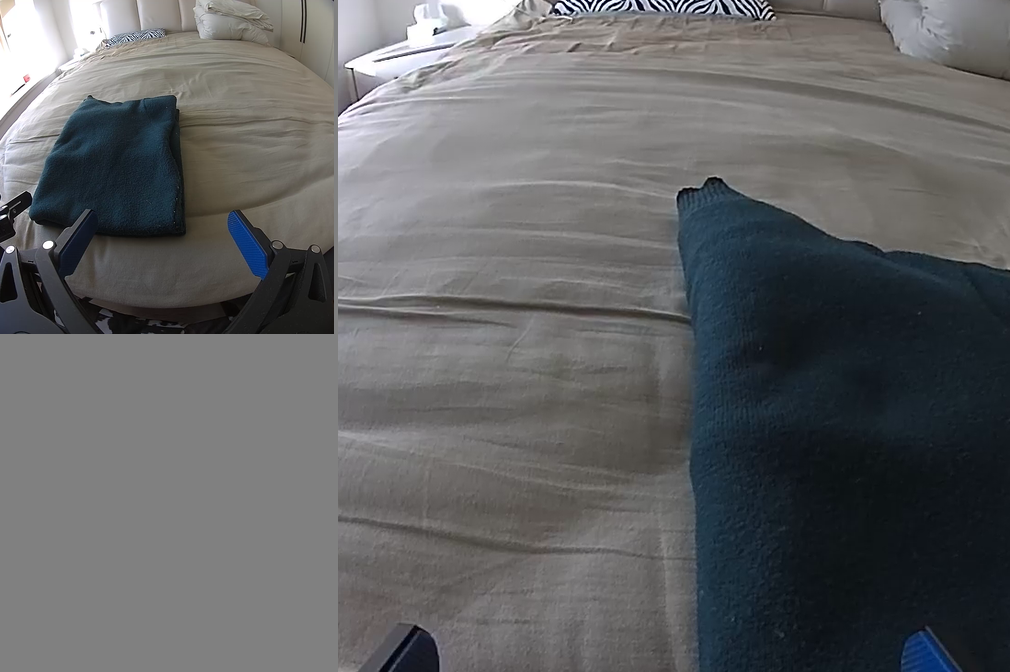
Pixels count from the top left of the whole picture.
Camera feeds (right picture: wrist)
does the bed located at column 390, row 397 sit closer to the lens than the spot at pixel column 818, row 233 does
yep
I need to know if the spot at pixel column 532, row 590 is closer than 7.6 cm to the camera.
nope
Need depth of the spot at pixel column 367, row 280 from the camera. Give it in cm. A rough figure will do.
30 cm from the camera.
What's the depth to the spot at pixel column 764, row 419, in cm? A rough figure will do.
It's 18 cm away.
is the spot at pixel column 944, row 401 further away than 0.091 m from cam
yep
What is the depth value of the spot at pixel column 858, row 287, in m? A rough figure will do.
Roughly 0.24 m.
